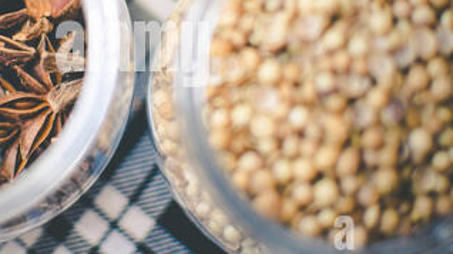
Compute the depth of the star anise seen at (27, 113) in camera coordinates. In centimeters, please.
approx. 17.7cm
